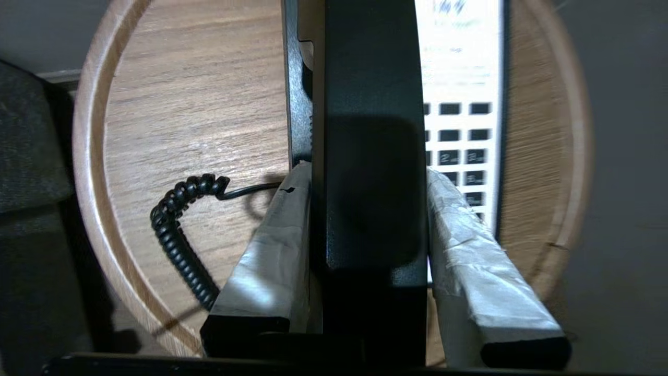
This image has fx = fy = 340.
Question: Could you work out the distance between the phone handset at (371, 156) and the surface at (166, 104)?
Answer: About 187 mm apart.

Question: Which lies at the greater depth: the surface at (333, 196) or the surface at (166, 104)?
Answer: The surface at (166, 104) is further away.

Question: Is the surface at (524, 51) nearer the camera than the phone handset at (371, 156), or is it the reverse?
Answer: The phone handset at (371, 156) is closer to the camera.

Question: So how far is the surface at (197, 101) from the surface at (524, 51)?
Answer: roughly 273 mm

